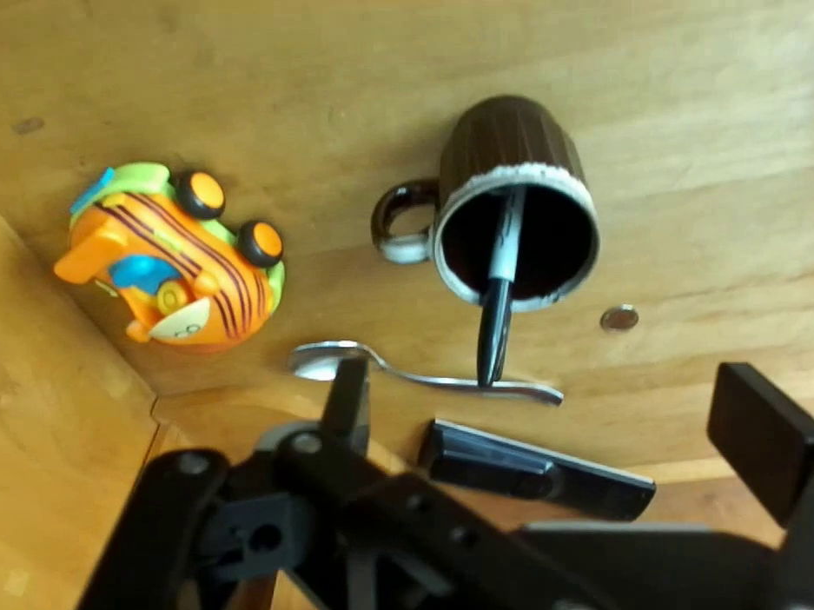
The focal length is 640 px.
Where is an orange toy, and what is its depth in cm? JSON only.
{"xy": [226, 278], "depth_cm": 32.7}
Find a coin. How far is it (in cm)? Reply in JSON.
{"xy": [619, 317], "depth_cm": 42.1}
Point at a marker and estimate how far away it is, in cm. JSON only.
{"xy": [506, 248], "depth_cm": 28.3}
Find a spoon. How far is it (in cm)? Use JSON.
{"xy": [429, 380], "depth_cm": 46.6}
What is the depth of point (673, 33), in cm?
29.4
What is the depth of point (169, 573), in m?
0.084
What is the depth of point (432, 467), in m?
0.506
